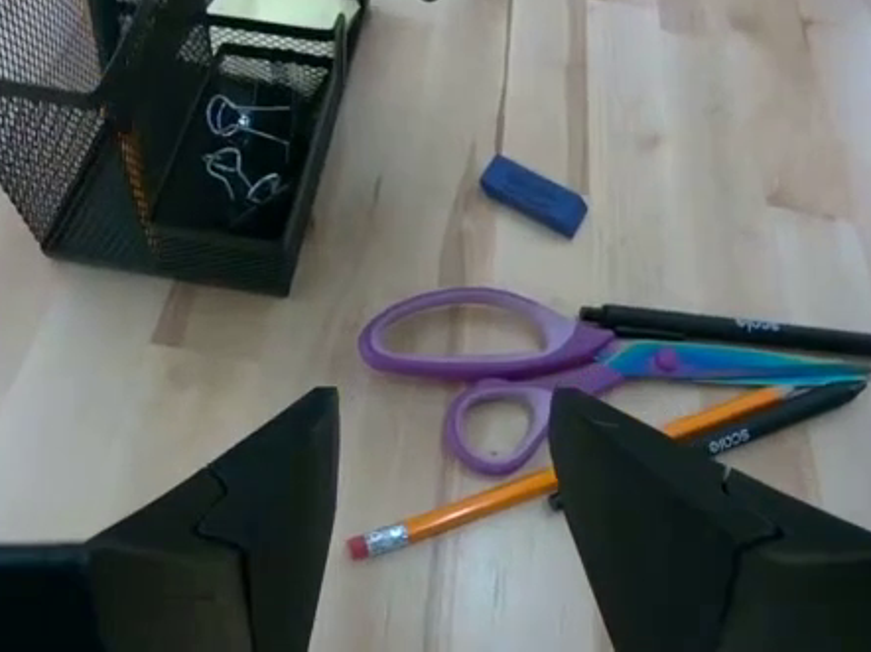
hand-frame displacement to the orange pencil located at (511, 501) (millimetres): right 31, down 83 and forward 87
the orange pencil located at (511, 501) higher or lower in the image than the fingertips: lower
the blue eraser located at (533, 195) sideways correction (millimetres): right 53
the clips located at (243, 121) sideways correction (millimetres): left 75
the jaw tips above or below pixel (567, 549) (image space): above
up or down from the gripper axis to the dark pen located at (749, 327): down
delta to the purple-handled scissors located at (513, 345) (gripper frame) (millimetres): right 38, down 45 and forward 135
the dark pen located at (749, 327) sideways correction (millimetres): right 135
